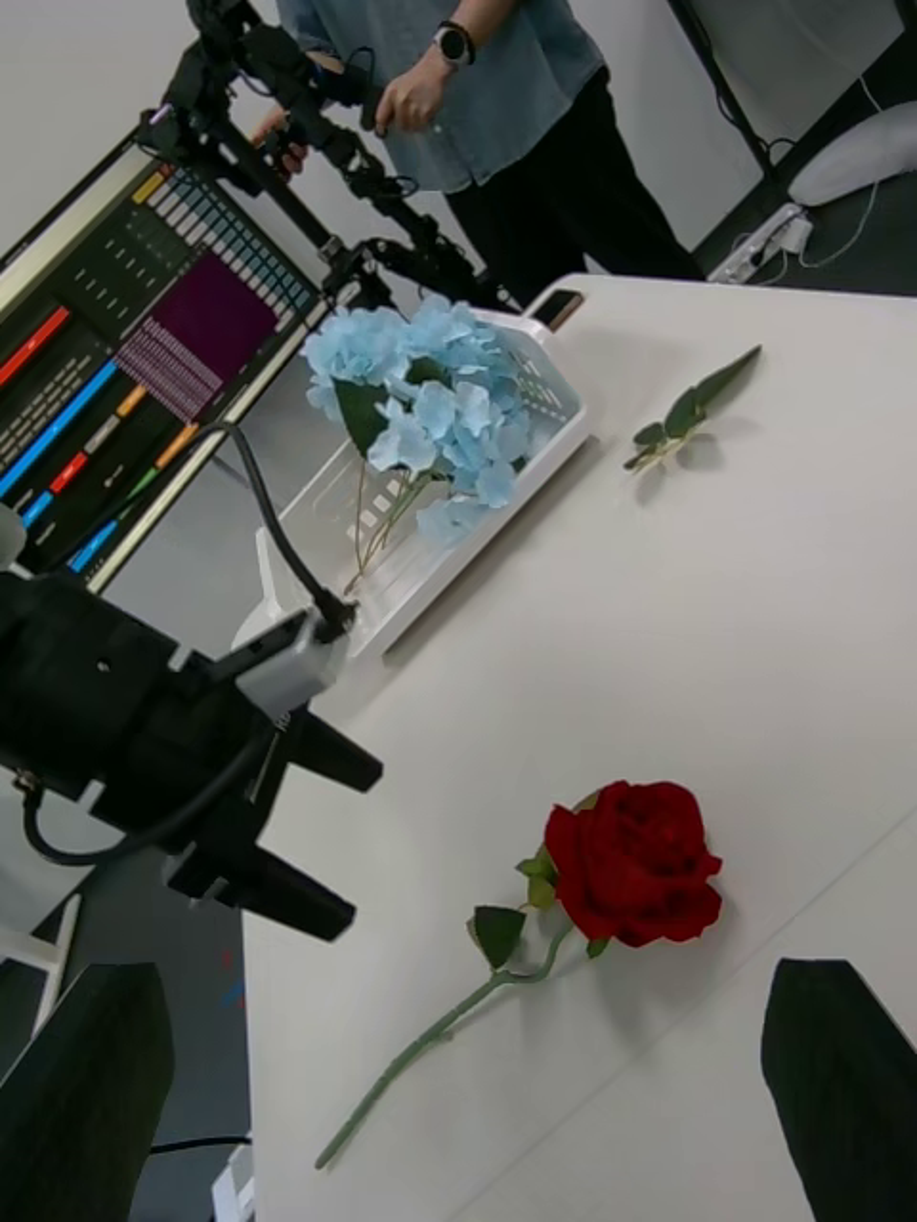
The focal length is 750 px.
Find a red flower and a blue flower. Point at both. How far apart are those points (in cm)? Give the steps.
Red flower: pixel (635, 863), depth ~ 33.9 cm
Blue flower: pixel (409, 443), depth ~ 65.2 cm
Offset in the image plane ~ 28.6 cm
Depth offset = 65.2 - 33.9 = 31.3 cm
Distance = sqrt(offset in the image plane**2 + depth offset**2) = sqrt(28.6**2 + 31.3**2) = 42.4 cm
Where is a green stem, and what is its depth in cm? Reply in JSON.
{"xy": [495, 982], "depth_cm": 42.6}
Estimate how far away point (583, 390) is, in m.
0.67
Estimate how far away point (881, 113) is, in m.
1.95
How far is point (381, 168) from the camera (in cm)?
102.5
